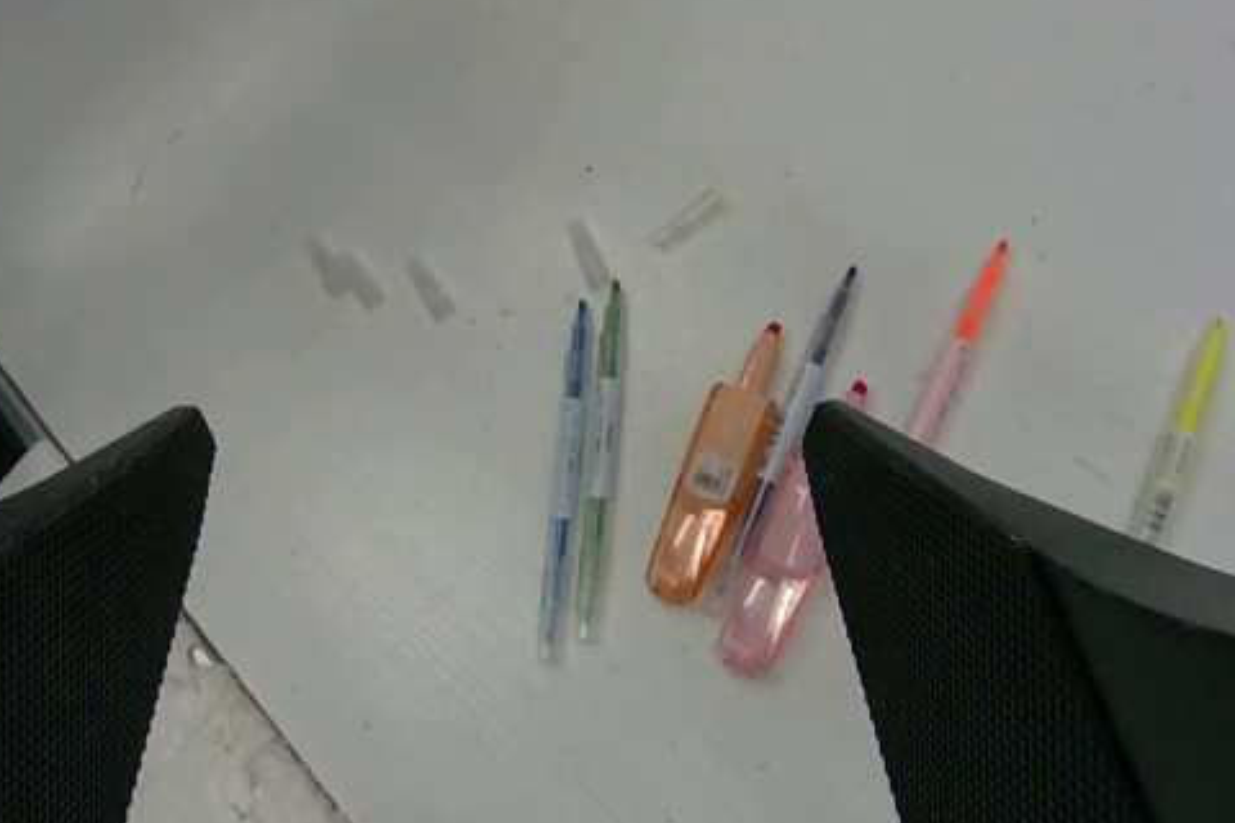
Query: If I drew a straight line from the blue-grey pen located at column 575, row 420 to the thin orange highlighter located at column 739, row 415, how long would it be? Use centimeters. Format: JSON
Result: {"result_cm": 6.6}
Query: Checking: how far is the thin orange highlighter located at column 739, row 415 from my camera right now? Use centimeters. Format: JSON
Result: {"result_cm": 38.1}
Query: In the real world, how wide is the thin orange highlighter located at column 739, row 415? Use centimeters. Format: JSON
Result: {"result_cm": 2.4}
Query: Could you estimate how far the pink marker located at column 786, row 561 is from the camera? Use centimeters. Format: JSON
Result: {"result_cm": 35.6}
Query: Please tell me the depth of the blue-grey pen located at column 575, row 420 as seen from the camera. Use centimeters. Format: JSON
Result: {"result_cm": 40.6}
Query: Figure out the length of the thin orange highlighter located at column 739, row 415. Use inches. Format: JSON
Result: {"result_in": 4.4}
